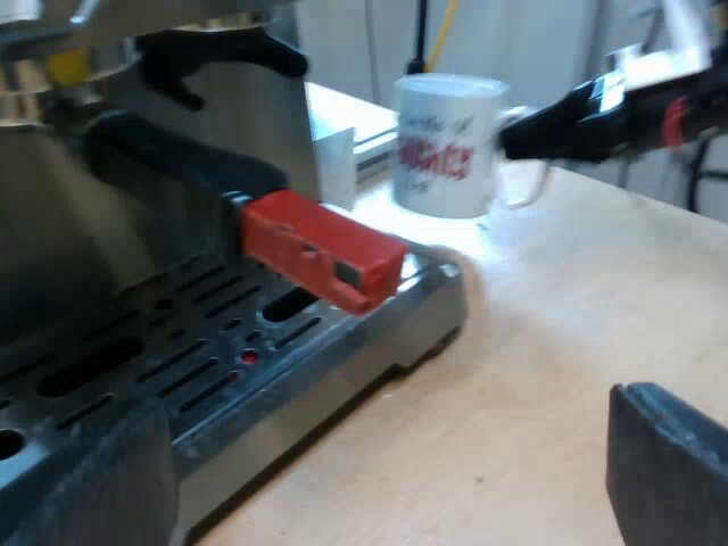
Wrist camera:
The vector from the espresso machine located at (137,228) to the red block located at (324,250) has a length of 0.252 m.
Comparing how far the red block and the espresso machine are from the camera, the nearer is the red block.
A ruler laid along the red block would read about 0.049 m.
